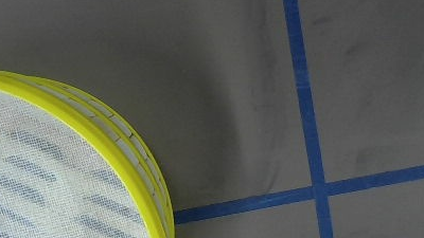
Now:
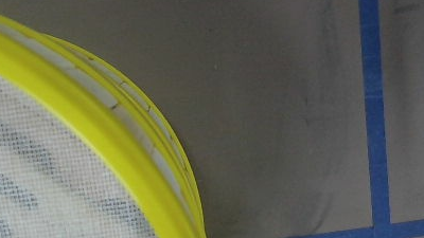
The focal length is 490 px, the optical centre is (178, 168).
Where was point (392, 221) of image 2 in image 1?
[327, 181]
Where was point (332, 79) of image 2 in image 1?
[271, 76]
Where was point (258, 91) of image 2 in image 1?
[216, 87]
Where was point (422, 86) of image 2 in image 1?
[339, 77]
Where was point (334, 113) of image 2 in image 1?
[274, 101]
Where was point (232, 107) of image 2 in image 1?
[198, 100]
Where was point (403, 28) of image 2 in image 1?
[320, 35]
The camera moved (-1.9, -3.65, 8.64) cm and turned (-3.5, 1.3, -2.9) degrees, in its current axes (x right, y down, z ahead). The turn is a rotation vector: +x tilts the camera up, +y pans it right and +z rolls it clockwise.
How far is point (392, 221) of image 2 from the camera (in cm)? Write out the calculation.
Same point in image 1: (327, 181)
Lens distortion: small
Corrected for the turn = (327, 181) rotated by (3.5, -1.3, 2.9) degrees = (315, 158)
Disparity in x = 315 − 392 = -77 px
Pixels from centre = 315 − 178 = 137 px
Depth = (focal length × move right − pixels from centre × move ahead) ÷ disparity = (490 × (-1.9) − 137 × 8.64) ÷ (-77) = (-931 − 1183.68) ÷ (-77) = -2114.68 ÷ (-77) = 27.5 cm
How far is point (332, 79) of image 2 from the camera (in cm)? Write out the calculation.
Same point in image 1: (271, 76)
Lens distortion: small
Corrected for the turn = (271, 76) rotated by (3.5, -1.3, 2.9) degrees = (266, 50)
Disparity in x = 266 − 332 = -66 px
Pixels from centre = 266 − 178 = 88 px
Depth = (focal length × move right − pixels from centre × move ahead) ÷ disparity = (490 × (-1.9) − 88 × 8.64) ÷ (-66) = (-931 − 760.32) ÷ (-66) = -1691.32 ÷ (-66) = 25.6 cm
